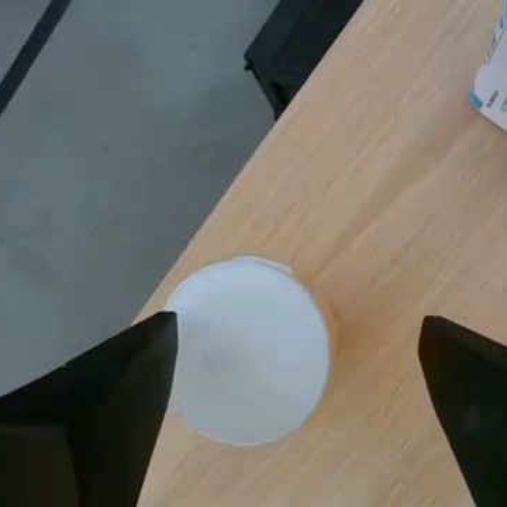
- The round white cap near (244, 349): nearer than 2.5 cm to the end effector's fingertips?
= Yes.
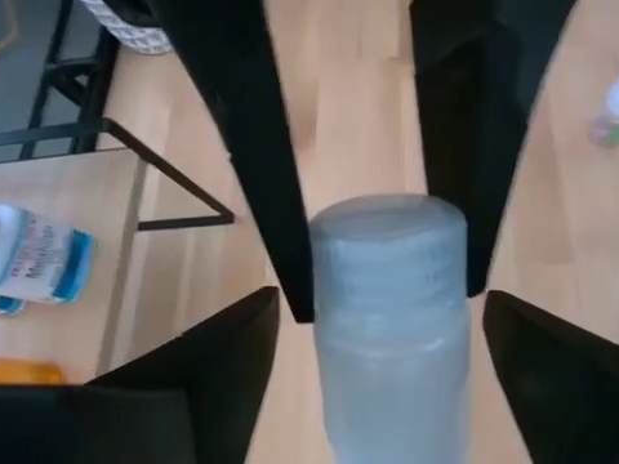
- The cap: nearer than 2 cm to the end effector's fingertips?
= No.
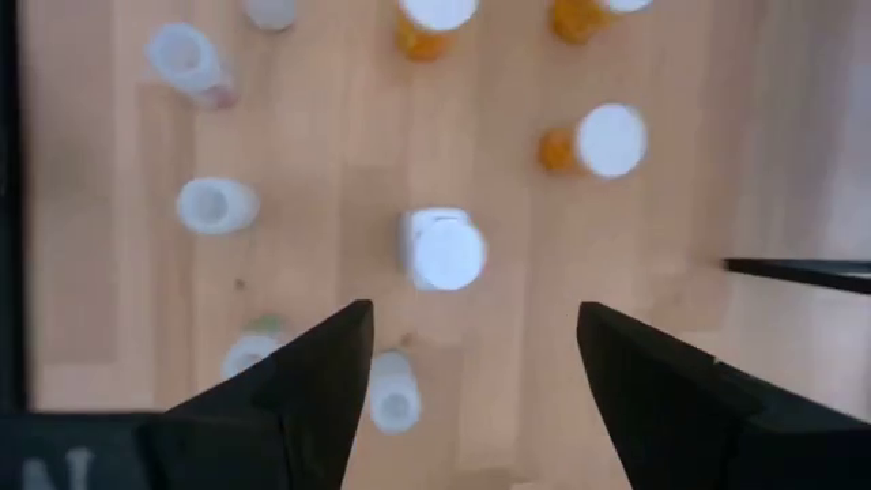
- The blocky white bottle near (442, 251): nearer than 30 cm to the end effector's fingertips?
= Yes.
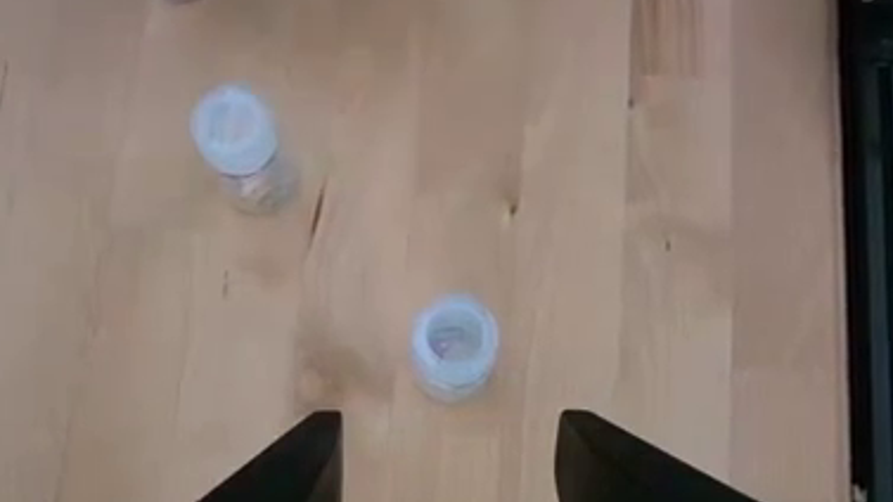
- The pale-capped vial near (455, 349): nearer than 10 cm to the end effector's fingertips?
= No.
